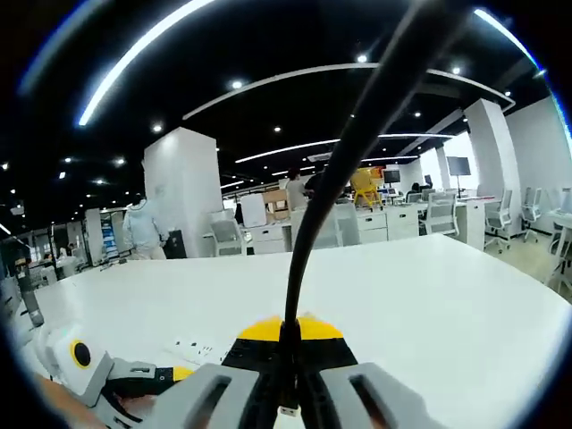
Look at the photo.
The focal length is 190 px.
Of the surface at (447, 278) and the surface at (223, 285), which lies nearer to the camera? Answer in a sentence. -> Weighing the surface at (447, 278) against the surface at (223, 285) for camera distance, the nearer is the surface at (447, 278).
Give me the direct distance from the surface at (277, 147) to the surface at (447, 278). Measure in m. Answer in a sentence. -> Measured in 3D, the distance from the surface at (277, 147) to the surface at (447, 278) is 5.47 m.
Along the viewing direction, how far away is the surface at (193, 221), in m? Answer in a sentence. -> The distance from the camera to the surface at (193, 221) comes out to 2.59 m.
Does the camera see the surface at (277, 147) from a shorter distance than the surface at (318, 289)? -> no
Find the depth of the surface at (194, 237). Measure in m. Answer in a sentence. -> In camera coordinates, the surface at (194, 237) has a depth of 2.56 m.
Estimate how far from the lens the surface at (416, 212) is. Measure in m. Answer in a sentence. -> In this image, the depth of the surface at (416, 212) is roughly 1.79 m.
